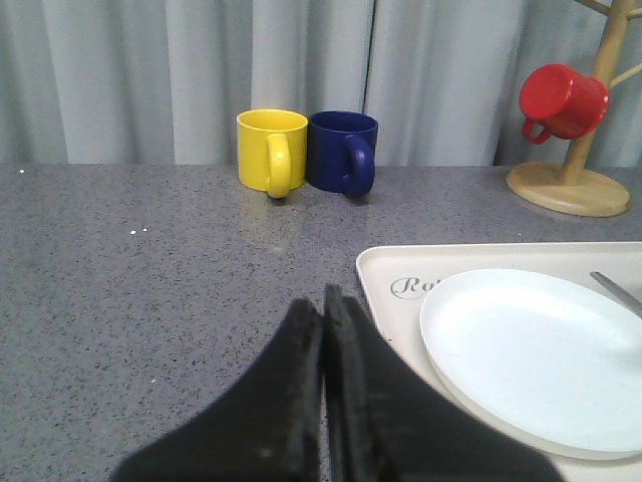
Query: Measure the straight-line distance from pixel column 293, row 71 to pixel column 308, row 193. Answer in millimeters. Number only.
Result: 162
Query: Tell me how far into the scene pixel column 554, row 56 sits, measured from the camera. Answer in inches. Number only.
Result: 26.7
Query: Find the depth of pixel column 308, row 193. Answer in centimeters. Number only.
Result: 62.0
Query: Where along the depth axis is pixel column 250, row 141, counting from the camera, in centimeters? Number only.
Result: 59.2
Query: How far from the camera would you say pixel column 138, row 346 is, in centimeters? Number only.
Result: 36.7
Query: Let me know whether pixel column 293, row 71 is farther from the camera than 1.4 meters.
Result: No.
